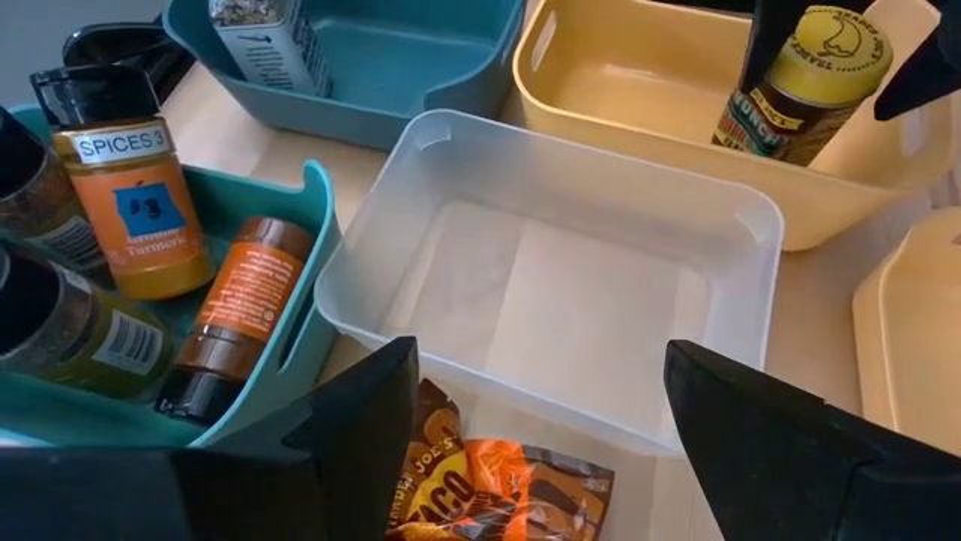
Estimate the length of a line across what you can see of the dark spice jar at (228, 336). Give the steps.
Physical span ≈ 10.5 cm
Edges: (188, 420), (284, 221)
Span in the image = √((284 − 188)² + (420 − 221)²) = 221 px
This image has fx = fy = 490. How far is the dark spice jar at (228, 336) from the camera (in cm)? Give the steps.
Depth = focal length × physical span / span in the image = 490 × 10.5 / 221 = 23.3 cm
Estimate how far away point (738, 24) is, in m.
0.304
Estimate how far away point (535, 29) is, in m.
0.267
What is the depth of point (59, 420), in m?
0.208
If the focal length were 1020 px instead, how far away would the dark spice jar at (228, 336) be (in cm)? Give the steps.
Depth = focal length × physical span / span in the image = 1020 × 10.5 / 221 = 48.5 cm
